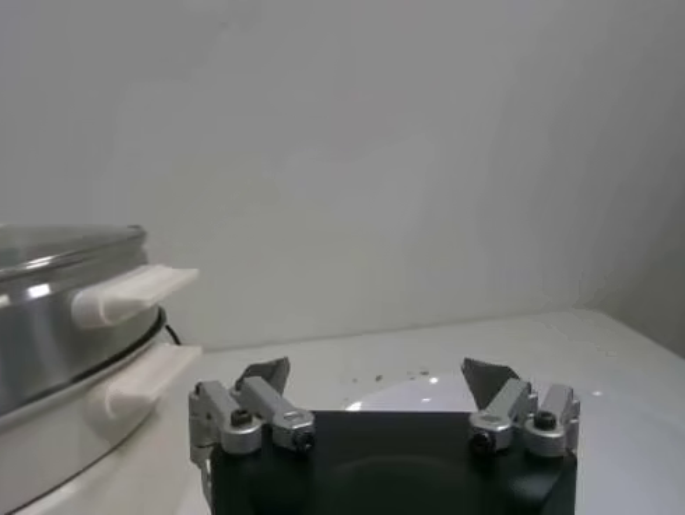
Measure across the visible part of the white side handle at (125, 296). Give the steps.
Actual size: about 8.5 cm
Endpoints: (73, 317), (192, 270)
Size in the image = sqrt((192 - 73)^2 + (317 - 270)^2) = 128 px
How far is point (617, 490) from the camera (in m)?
0.33
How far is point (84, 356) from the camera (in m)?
0.27
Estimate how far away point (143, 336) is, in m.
0.32
